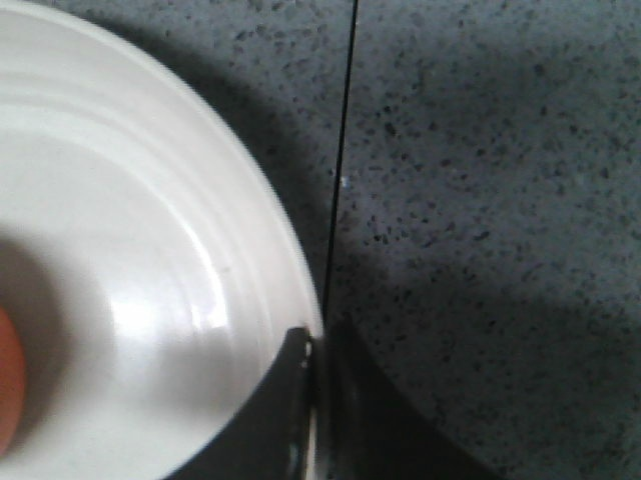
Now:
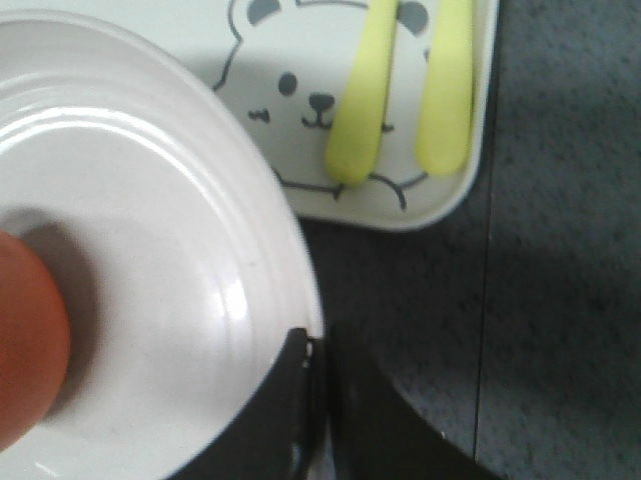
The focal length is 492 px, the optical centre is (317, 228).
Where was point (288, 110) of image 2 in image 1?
out of view
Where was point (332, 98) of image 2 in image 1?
out of view
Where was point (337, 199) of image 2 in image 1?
out of view
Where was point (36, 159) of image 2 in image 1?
out of view
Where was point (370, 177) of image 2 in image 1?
out of view
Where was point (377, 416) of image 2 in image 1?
on the gripper
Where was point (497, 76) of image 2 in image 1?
out of view
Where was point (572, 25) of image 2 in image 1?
out of view
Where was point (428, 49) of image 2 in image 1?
out of view
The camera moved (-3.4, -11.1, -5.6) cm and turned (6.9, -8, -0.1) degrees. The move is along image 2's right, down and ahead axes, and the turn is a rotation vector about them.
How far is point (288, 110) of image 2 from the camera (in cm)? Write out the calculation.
Same point in image 1: out of view, so can't triangulate
Depth by eye ≈ 23.0 cm
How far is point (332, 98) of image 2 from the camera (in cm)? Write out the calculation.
Same point in image 1: out of view, so can't triangulate
Depth by eye ≈ 22.7 cm
